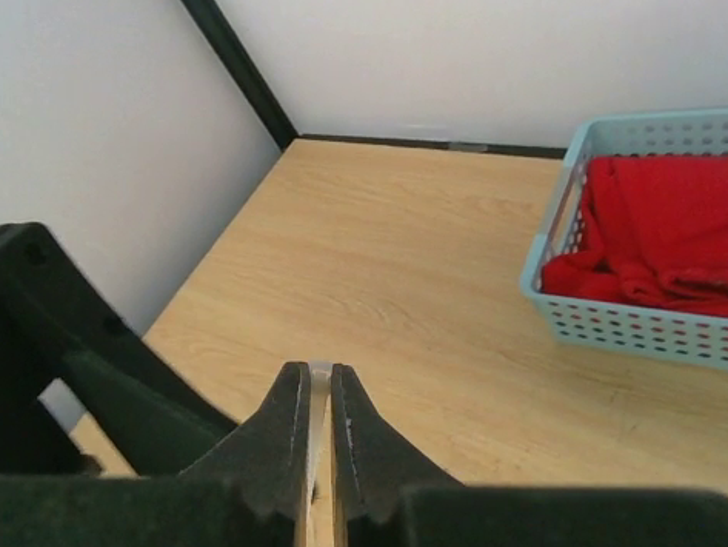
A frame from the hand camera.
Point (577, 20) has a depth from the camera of 57.5 centimetres.
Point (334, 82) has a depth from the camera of 83.2 centimetres.
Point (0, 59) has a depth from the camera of 66.1 centimetres.
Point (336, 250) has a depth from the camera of 73.9 centimetres.
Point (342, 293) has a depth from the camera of 69.0 centimetres.
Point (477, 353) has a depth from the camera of 56.6 centimetres.
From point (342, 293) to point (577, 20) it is 35.7 centimetres.
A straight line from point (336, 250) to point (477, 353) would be 24.5 centimetres long.
